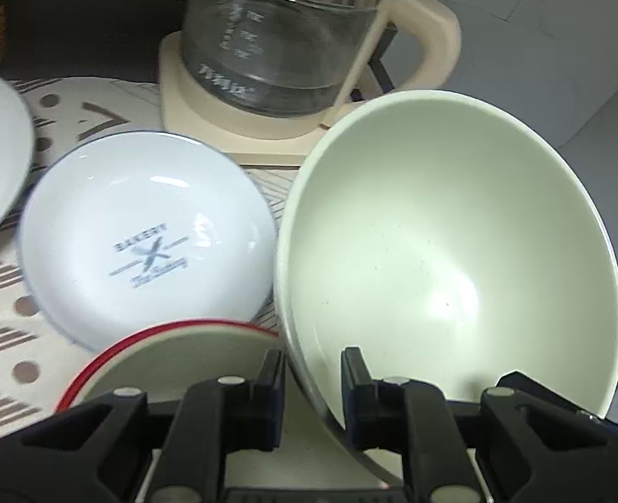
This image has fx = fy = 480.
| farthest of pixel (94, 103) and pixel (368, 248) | pixel (94, 103) |
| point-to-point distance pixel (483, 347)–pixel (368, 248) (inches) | 2.9 |
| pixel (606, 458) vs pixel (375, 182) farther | pixel (375, 182) |
